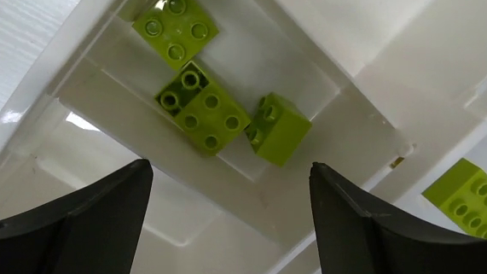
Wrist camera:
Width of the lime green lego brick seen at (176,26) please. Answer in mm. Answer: 31 mm
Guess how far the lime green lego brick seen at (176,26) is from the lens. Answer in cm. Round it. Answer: 17 cm
